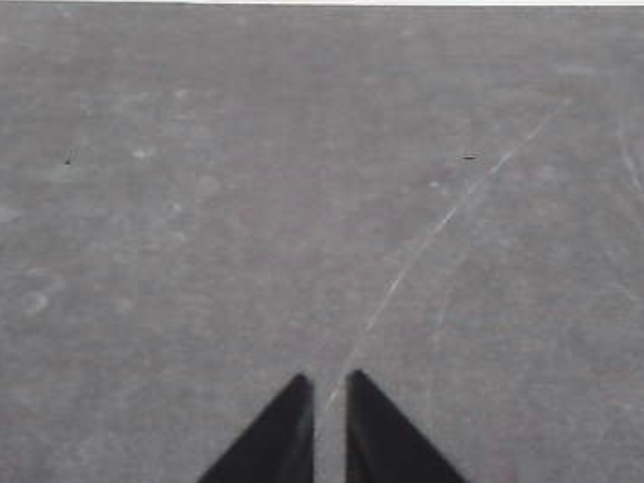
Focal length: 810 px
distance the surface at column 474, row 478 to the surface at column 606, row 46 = 47.2 centimetres
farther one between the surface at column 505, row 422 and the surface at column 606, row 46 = the surface at column 606, row 46
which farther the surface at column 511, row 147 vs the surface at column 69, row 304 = the surface at column 511, row 147
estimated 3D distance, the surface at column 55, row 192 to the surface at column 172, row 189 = 6.0 centimetres
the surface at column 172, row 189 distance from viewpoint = 43.0 centimetres
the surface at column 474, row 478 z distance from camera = 27.9 centimetres
